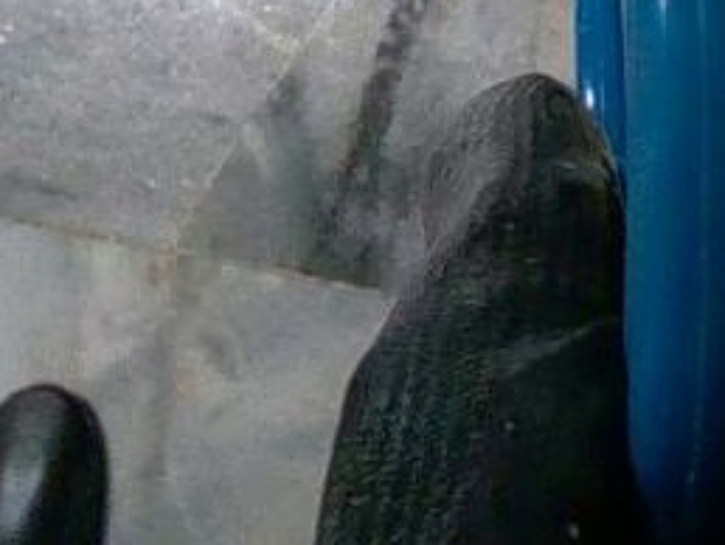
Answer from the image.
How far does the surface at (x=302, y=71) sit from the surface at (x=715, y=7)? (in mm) Around 647 mm
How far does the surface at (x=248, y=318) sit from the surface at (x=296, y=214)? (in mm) Around 65 mm
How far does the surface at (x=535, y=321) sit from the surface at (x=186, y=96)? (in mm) Around 663 mm
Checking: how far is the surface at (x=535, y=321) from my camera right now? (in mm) Around 63 mm
